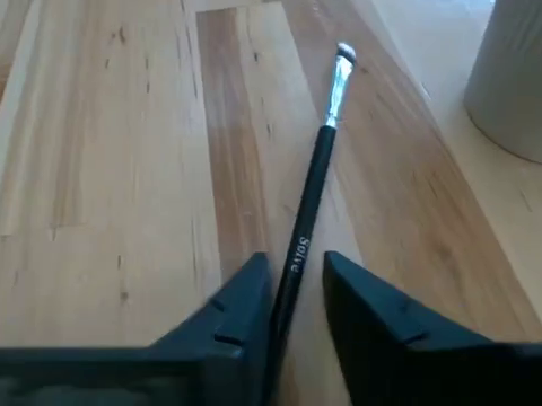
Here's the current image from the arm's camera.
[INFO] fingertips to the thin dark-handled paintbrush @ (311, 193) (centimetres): 2
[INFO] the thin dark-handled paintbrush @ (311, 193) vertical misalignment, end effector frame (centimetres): up 2
